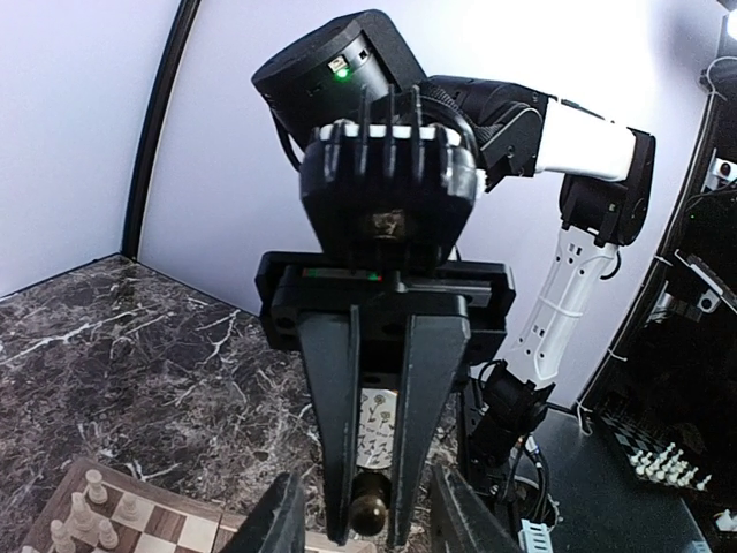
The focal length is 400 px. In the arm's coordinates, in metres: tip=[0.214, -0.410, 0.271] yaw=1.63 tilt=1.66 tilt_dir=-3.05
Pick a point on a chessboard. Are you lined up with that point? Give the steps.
Chessboard: pixel (173, 523)
Spot straight below the gripper: below the image
Gap right in the image ≈ -0.091 m
Gap up in the image ≈ 0.110 m
Image right, in the arm's axes = (cos(yaw), sin(yaw)) = (cos(1.63), sin(1.63)) = (-0.059, 0.998)
Image up, in the arm's axes = (-sin(yaw), cos(yaw)) = (-0.998, -0.059)
Move = gap right * image right + gap up * image up = -0.091 * (-0.059, 0.998) + 0.110 * (-0.998, -0.059) = (-0.104, -0.097) m
Goal = tip + move = (0.214, -0.410) + (-0.104, -0.097) = (0.110, -0.507) m
Distance to move = sqrt((-0.104)^2 + (-0.097)^2) = 0.142 m
Lined up (within 0.02 m)? 0.142 >= 0.02, so no
